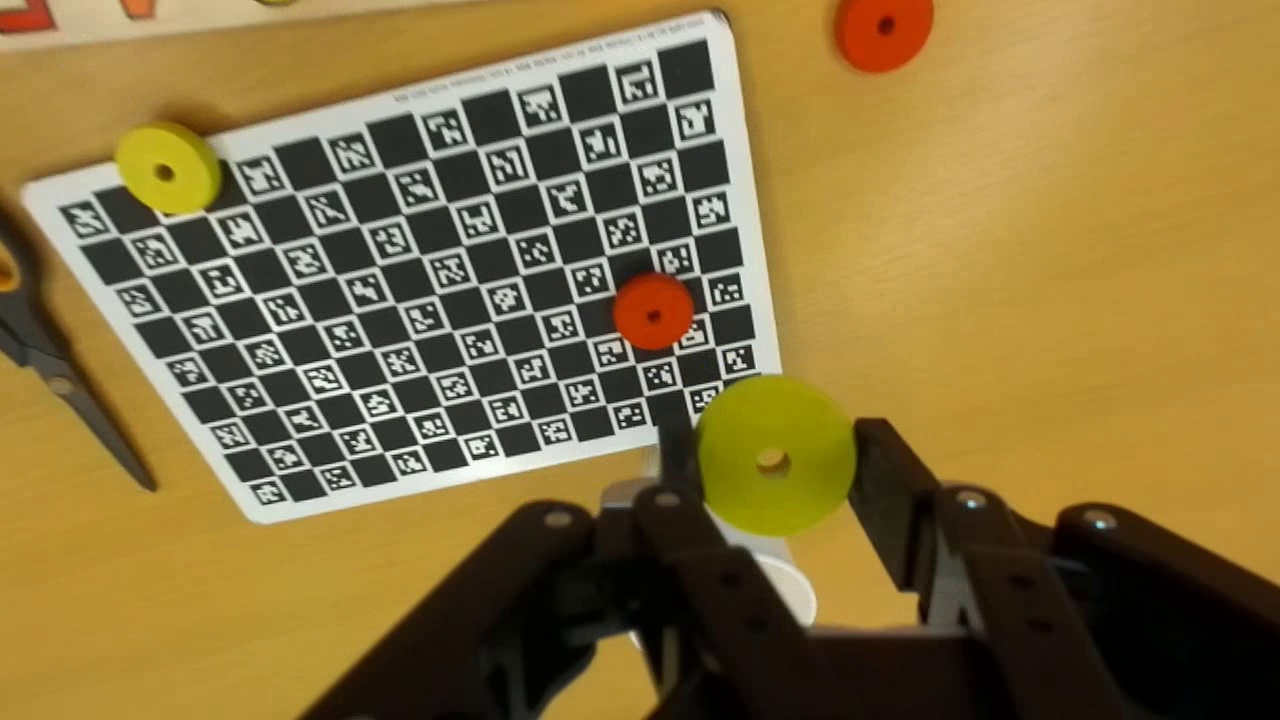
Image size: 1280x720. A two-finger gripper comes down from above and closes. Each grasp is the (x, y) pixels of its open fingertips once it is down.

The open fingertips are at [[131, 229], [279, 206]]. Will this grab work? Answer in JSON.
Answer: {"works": false, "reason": "slips"}

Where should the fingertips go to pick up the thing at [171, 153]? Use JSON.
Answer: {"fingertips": [[104, 105], [235, 218]]}

